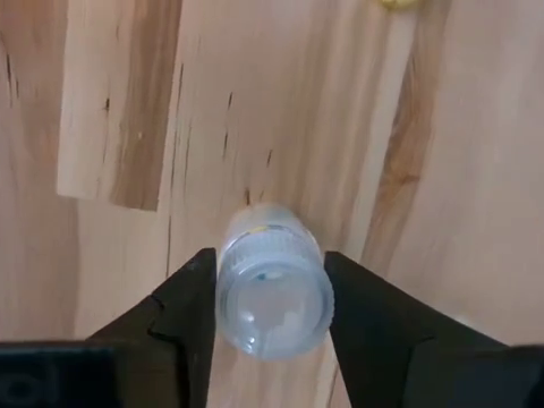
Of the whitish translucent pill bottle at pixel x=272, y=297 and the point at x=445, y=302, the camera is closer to the whitish translucent pill bottle at pixel x=272, y=297.
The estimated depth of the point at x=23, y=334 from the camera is 6.4 in.
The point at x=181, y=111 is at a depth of 5.8 in.
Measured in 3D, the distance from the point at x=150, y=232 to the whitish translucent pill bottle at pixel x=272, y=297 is 3.3 in.
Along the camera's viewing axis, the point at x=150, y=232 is 6.1 in out.
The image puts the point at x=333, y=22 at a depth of 5.7 in.
